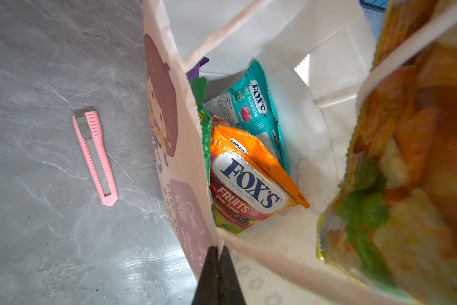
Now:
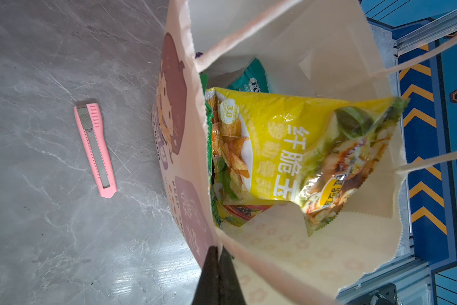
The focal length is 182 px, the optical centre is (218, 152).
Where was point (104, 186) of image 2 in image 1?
[105, 194]
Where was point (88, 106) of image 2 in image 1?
[87, 114]
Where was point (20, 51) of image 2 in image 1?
[17, 62]
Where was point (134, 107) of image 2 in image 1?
[133, 113]
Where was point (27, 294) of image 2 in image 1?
[34, 302]
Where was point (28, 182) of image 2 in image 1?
[30, 193]
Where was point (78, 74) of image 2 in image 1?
[75, 81]
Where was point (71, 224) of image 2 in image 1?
[74, 232]
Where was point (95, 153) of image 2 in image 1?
[95, 161]
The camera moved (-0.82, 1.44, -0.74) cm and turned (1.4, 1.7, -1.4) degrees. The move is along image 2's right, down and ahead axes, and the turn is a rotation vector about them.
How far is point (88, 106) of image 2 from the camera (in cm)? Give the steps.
Same point in image 1: (87, 114)
Lens distortion: small
Without the rotation = (87, 114) rotated by (-1.4, -1.7, 1.4) degrees = (80, 115)
Shift in y = 115 − 106 = 9 px, too small to triangulate
Estimated depth ≈ 28.6 cm
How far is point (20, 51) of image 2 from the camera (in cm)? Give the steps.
Same point in image 1: (17, 62)
Lens distortion: small, but non-square pixels can throw off triangulation
Estimated depth ≈ 26.9 cm
